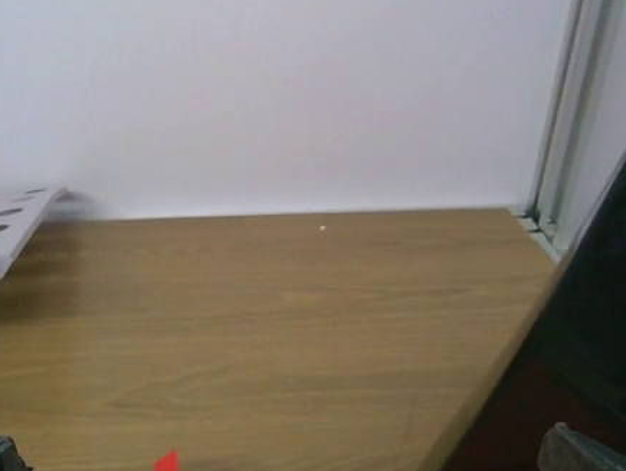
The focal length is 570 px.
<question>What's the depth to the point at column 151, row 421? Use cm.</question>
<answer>30.7 centimetres</answer>
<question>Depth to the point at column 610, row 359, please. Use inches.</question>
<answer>5.1 inches</answer>
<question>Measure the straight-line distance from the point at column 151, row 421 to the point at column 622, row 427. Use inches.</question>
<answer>9.7 inches</answer>
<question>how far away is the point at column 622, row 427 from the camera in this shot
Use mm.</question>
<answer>133 millimetres</answer>
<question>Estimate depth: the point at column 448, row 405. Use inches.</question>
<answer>12.6 inches</answer>
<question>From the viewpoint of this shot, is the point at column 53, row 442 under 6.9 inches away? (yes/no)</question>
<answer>no</answer>
